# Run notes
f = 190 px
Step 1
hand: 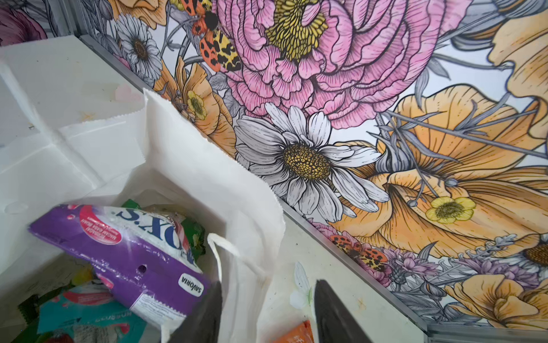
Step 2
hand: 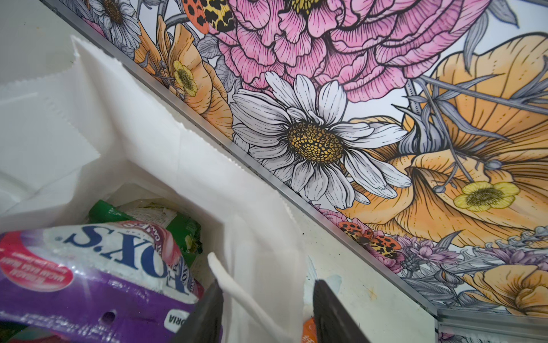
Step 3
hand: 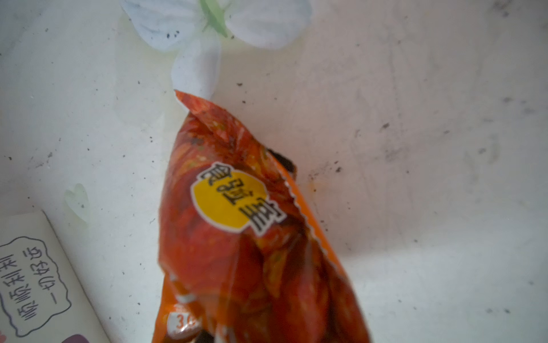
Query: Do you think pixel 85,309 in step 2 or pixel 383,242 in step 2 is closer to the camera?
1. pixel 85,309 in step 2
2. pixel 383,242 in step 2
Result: 1
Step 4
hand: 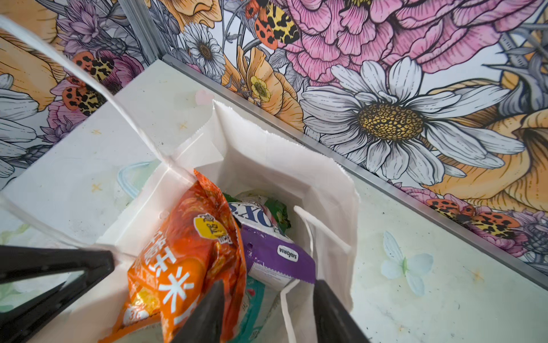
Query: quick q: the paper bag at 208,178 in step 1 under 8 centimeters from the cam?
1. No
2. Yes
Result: 1
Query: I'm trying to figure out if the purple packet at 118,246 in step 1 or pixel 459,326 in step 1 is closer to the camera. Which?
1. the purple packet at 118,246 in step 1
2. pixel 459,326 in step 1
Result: 1
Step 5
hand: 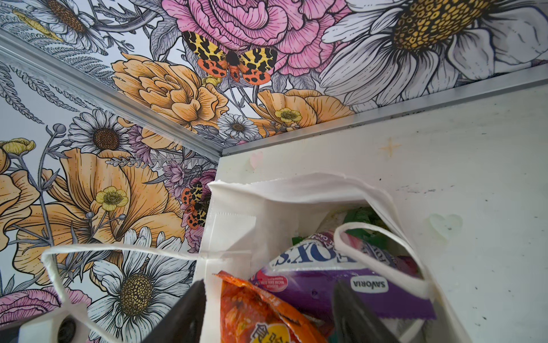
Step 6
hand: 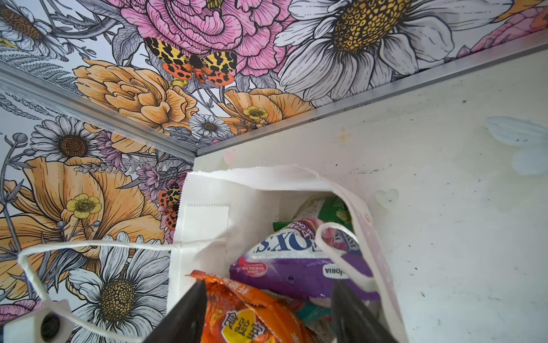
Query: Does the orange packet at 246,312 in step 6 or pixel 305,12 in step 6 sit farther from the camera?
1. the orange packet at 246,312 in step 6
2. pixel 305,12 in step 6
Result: 2
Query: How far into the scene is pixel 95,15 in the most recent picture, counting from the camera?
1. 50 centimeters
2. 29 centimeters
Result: 2
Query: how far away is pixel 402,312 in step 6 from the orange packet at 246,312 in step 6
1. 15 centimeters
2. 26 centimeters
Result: 2
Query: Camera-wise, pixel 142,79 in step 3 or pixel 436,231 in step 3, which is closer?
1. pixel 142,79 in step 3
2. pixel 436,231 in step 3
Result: 2
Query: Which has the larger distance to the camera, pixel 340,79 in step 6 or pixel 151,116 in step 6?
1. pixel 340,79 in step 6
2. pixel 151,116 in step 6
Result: 2
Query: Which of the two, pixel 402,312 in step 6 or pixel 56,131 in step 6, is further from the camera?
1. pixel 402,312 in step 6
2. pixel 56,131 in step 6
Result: 2
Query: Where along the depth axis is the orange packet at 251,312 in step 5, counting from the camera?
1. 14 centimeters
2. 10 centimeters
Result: 1
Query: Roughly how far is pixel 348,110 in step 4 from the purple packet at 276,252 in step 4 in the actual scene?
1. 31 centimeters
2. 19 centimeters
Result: 1
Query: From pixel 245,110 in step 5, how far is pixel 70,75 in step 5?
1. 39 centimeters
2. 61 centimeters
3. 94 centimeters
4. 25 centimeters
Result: 1
